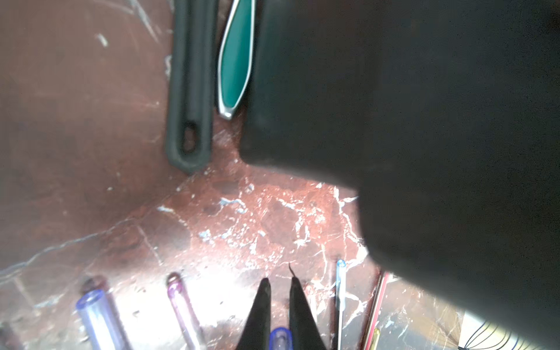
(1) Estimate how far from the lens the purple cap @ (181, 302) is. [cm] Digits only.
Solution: 11.9
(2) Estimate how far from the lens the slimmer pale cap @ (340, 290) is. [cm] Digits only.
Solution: 19.8
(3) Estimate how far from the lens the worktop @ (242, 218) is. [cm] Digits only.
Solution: 13.6
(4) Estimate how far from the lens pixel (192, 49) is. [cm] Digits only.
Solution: 9.6
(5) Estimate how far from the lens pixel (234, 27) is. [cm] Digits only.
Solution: 11.0
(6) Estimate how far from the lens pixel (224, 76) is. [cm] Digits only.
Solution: 10.8
